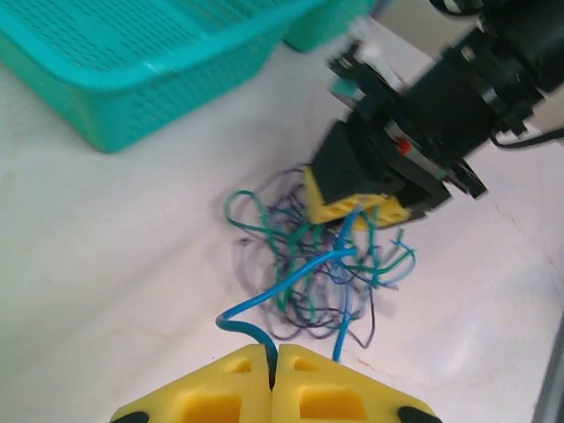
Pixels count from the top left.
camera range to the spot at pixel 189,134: 13.9 inches
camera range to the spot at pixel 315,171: 10.4 inches
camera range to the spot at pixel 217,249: 11.7 inches
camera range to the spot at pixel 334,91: 12.3 inches
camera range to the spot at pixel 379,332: 11.6 inches
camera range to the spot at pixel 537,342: 13.0 inches
